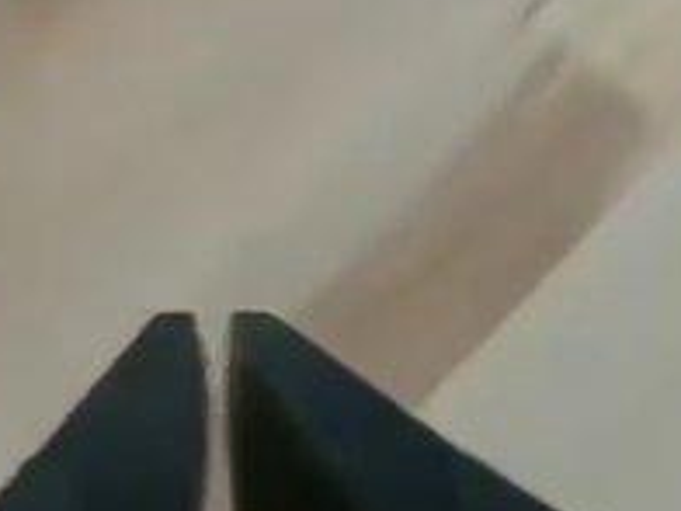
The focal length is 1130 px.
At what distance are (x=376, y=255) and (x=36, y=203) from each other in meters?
0.064

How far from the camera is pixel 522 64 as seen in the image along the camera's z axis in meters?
0.236

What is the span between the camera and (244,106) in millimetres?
221

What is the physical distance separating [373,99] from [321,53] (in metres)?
0.014

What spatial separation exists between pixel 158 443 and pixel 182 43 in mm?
160

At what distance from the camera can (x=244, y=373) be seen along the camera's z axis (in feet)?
0.303

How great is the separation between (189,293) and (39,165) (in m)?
0.038

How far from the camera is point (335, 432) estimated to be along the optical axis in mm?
80

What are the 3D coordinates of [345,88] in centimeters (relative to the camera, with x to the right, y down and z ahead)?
(0.0, -3.3, 22.7)

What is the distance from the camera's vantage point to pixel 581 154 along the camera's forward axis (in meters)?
0.230

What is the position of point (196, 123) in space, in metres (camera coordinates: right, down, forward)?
(-0.028, -0.026, 0.218)

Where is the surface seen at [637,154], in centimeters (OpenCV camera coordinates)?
(5.6, -2.0, 23.3)

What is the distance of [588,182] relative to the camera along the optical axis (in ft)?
0.749

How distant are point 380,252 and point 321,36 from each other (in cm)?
4.8

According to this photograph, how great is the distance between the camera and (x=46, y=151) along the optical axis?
210mm

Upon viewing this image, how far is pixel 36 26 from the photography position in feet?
0.721

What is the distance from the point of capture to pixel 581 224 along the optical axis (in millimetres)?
224

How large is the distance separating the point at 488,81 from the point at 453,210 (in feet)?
0.100
